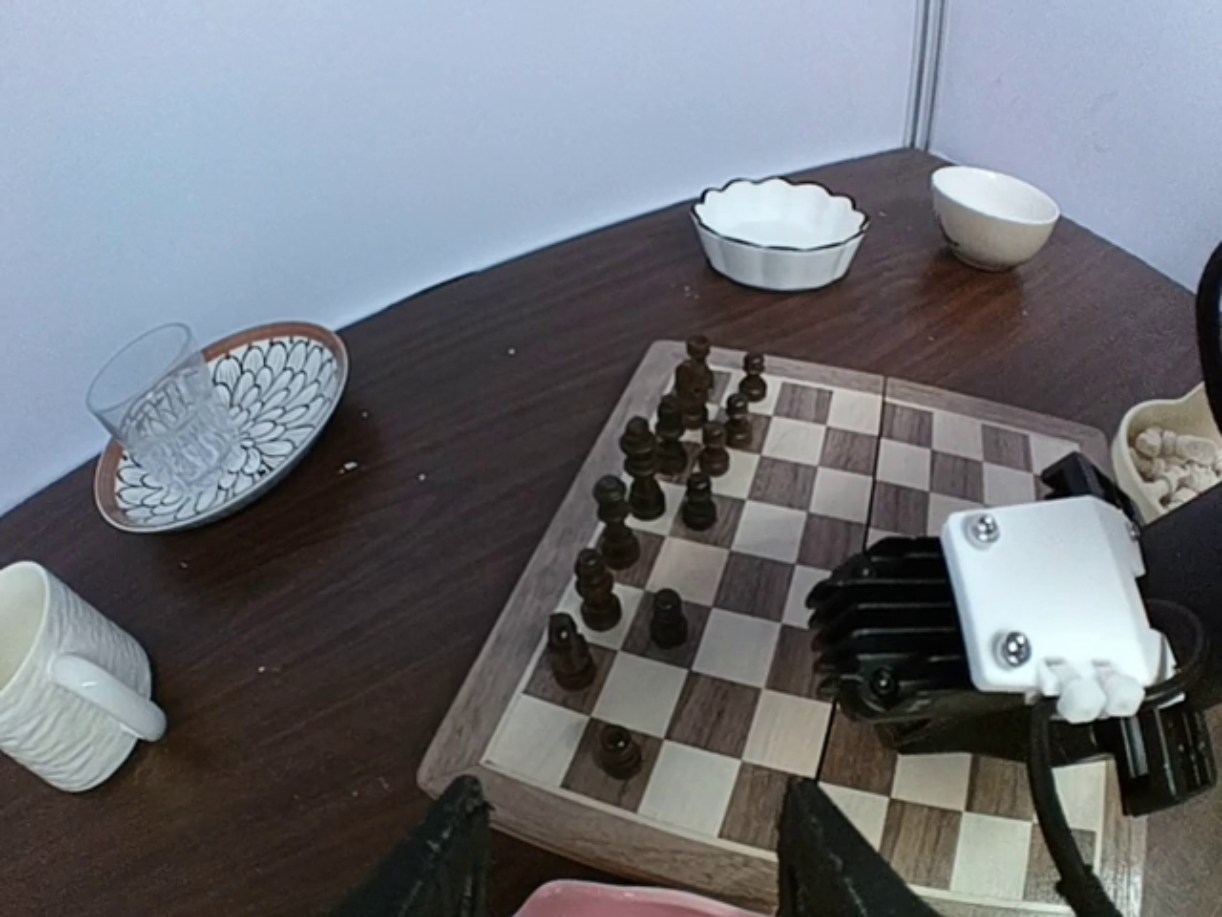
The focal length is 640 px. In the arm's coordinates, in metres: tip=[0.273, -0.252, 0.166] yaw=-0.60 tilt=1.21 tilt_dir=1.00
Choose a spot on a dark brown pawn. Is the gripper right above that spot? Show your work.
Dark brown pawn: pixel (697, 511)
Spot straight below the gripper: (664, 898)
Offset right in the image: about 0.018 m
Offset up in the image: about 0.165 m
Image right, in the arm's axes = (cos(yaw), sin(yaw)) = (cos(-0.60), sin(-0.60)) = (0.825, -0.565)
Image up, in the arm's axes = (-sin(yaw), cos(yaw)) = (0.565, 0.825)
Move = offset right * image right + offset up * image up = 0.018 * (0.825, -0.565) + 0.165 * (0.565, 0.825) = (0.108, 0.126) m
Goal = tip + move = (0.273, -0.252) + (0.108, 0.126) = (0.381, -0.126) m
Length of the move = sqrt(0.108^2 + 0.126^2) = 0.166 m
Lined up (within 0.02 m)? 0.166 >= 0.02, so no
